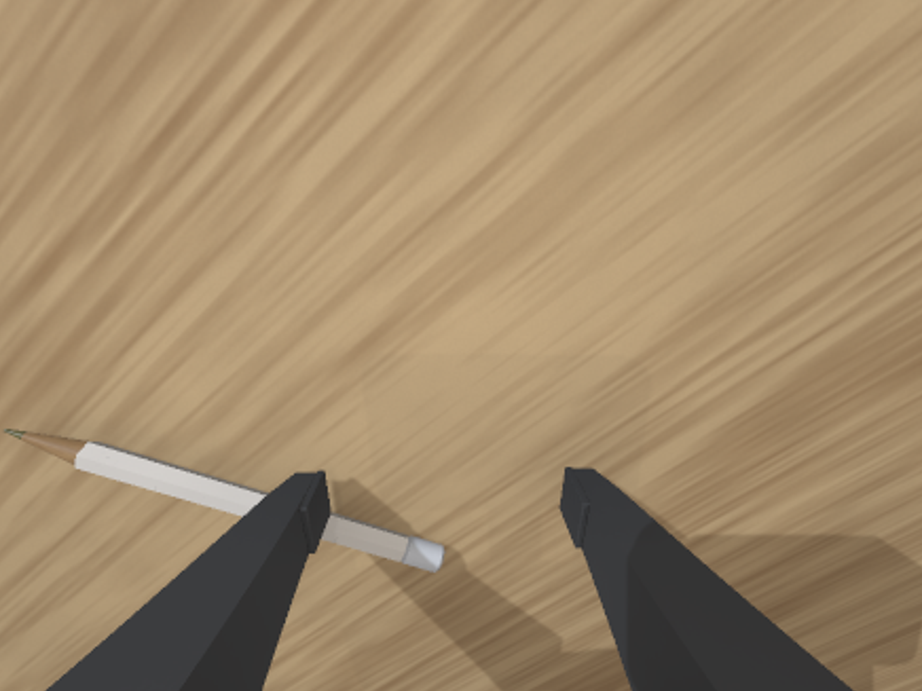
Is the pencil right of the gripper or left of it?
left
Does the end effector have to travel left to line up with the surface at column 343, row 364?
Yes
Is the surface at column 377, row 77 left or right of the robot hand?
left
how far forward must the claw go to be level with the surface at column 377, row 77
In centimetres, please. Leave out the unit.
0.8
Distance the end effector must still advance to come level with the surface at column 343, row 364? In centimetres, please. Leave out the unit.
0.7
